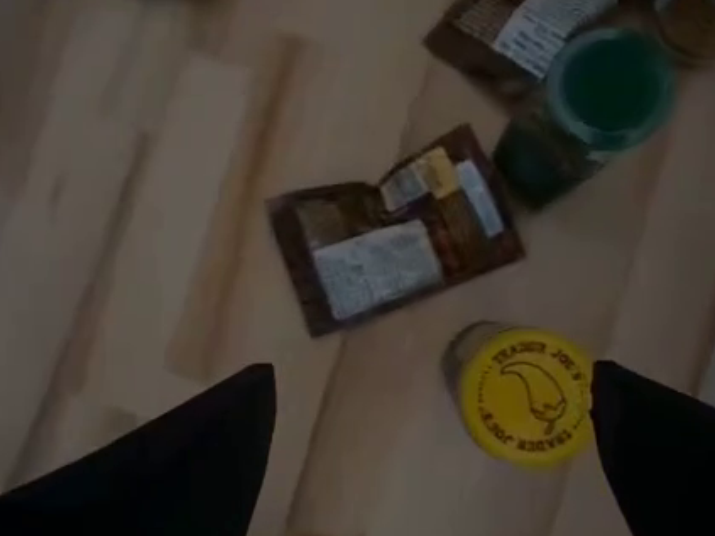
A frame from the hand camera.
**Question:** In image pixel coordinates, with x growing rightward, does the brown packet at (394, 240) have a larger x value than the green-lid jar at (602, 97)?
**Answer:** no

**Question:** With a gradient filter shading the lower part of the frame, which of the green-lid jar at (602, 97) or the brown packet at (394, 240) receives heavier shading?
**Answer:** the brown packet

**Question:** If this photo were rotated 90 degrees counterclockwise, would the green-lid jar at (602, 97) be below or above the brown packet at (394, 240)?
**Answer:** above

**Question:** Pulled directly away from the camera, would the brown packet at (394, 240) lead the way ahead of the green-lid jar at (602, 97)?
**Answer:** yes

